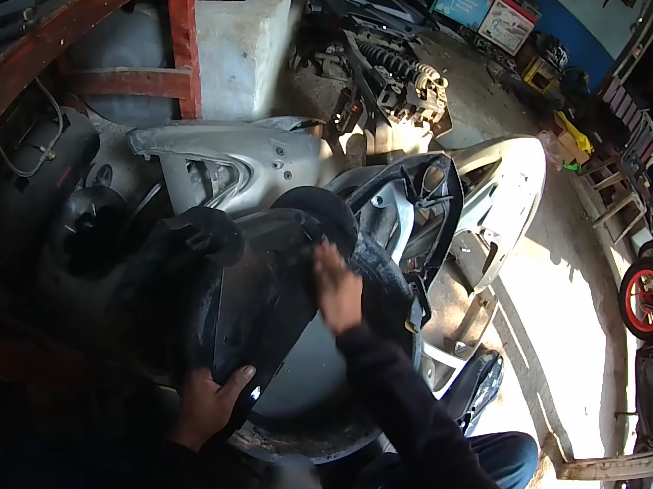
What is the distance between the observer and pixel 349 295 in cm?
42.5

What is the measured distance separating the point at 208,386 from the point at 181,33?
0.725 meters

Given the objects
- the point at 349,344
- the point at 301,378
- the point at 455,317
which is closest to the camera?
the point at 349,344

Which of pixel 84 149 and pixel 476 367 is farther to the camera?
pixel 476 367

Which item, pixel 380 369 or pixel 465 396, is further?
pixel 465 396

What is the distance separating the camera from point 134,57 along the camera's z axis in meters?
0.628

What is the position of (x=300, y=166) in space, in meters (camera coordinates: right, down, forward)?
(-0.062, -0.194, 0.741)

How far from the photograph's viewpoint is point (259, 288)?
1.291ft

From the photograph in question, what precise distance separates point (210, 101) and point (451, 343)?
1.021m

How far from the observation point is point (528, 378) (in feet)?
2.933

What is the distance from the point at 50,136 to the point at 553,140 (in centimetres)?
240.0

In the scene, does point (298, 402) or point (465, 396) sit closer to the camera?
point (298, 402)

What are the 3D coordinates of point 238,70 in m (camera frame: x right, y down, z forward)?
(-0.216, -0.467, 0.691)

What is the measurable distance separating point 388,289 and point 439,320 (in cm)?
36.6

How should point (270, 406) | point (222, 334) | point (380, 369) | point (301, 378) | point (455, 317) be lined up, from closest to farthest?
point (222, 334) → point (380, 369) → point (270, 406) → point (301, 378) → point (455, 317)

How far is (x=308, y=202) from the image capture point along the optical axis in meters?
0.617

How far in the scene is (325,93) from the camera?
1163 millimetres

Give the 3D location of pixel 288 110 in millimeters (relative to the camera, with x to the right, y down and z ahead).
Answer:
(-127, -494, 1041)

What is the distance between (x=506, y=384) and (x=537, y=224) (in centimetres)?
75.8

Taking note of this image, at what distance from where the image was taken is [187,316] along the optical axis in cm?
46.9

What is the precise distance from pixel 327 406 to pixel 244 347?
0.319 metres

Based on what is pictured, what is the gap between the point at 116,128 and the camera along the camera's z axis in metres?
0.816

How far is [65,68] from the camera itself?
0.540m
